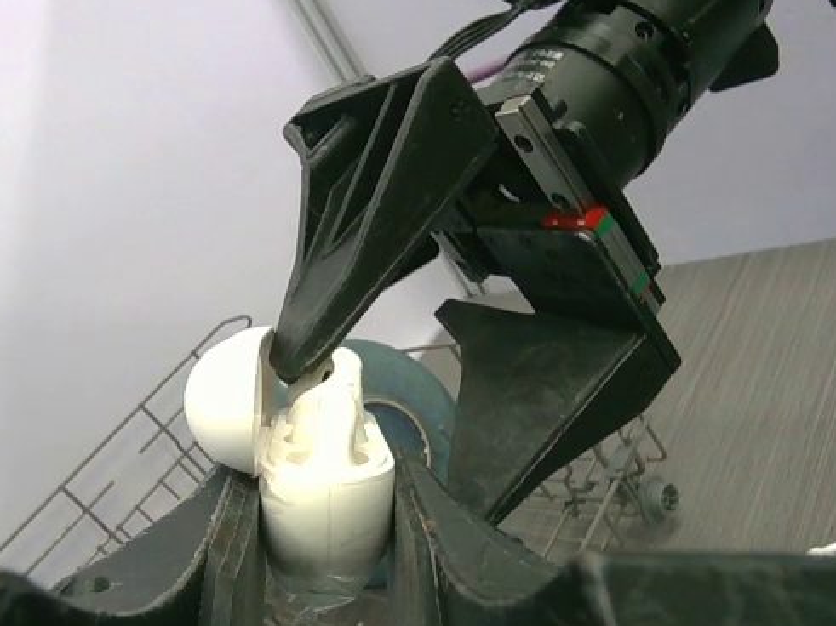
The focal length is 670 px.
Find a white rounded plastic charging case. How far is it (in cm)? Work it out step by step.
Position in the image: (319, 458)
Endpoints: (240, 334), (375, 567)
Apparent span = √((375 − 240)² + (567 − 334)²) = 269 px
Actual span ≈ 5.1 cm
Depth = focal length × actual span / apparent span = 670 × 5.1 / 269 = 12.7 cm
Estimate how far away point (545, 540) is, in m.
0.548
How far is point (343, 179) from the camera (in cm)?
19.2
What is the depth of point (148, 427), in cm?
75.9
